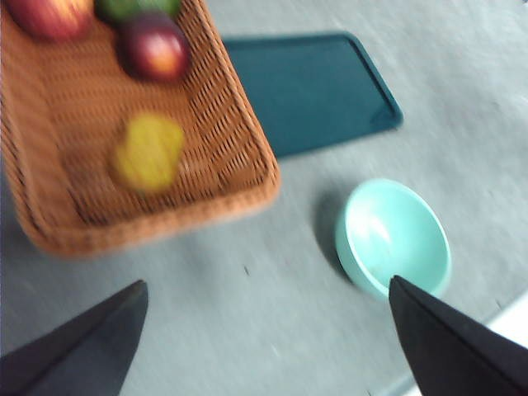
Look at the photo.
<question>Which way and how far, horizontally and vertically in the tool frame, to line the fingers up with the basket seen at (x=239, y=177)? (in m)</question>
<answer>0.030 m left, then 0.033 m down</answer>
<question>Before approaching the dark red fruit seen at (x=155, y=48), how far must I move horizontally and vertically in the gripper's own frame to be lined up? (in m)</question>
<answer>0.103 m left, then 0.079 m up</answer>
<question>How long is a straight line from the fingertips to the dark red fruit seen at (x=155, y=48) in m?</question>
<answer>0.287 m</answer>
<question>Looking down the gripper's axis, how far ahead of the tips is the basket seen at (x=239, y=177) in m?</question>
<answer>0.228 m</answer>
